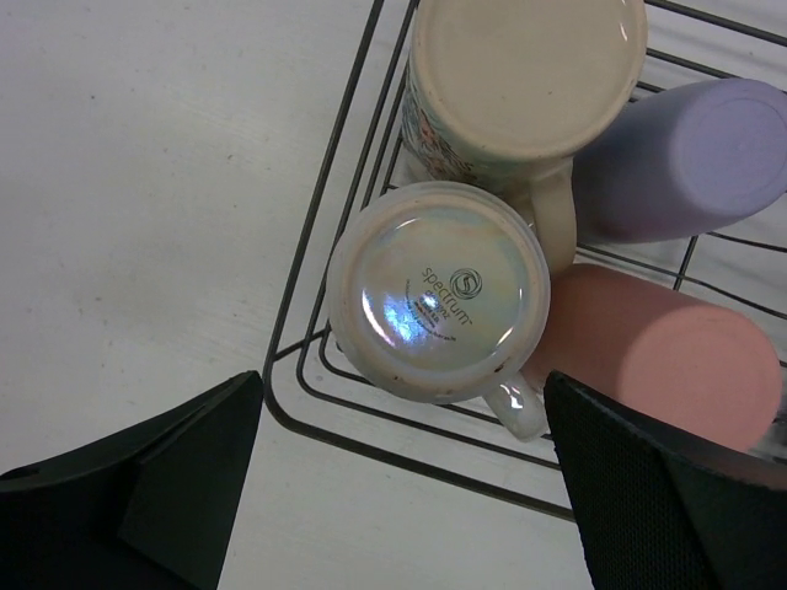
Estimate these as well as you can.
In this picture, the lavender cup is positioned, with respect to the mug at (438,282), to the right.
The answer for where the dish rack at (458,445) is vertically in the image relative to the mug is down.
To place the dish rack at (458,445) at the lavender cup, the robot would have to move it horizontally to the right in the image.
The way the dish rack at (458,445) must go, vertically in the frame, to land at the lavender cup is up.
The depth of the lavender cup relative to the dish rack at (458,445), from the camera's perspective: closer.
